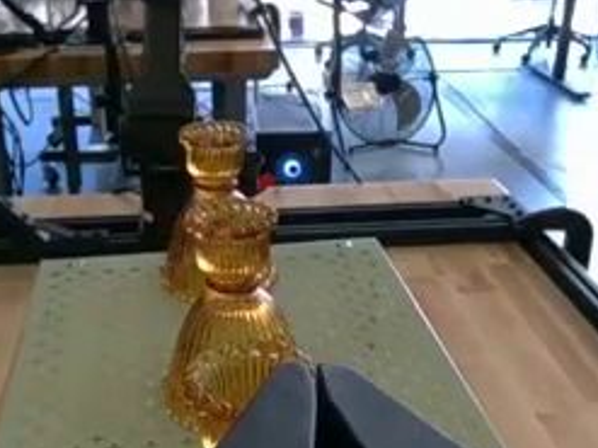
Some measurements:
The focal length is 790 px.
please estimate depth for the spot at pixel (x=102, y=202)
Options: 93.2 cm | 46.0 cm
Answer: 93.2 cm
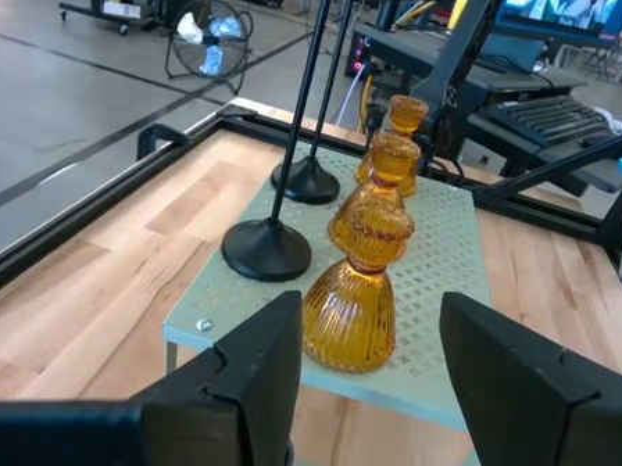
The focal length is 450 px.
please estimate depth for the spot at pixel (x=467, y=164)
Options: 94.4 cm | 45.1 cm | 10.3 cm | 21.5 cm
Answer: 94.4 cm
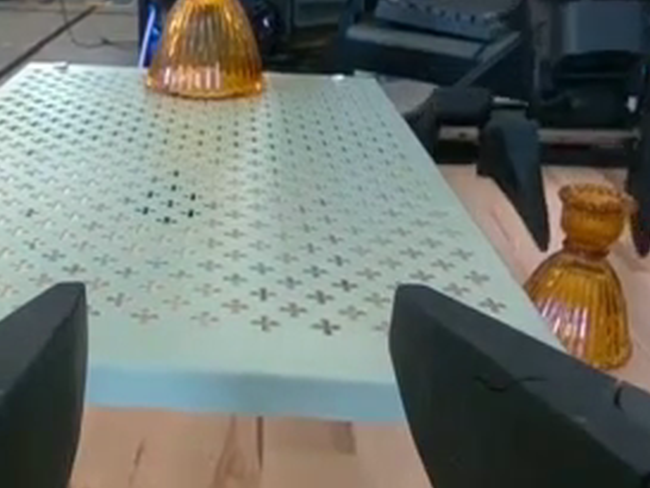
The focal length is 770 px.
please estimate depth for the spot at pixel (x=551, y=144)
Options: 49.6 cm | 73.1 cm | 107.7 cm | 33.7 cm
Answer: 73.1 cm
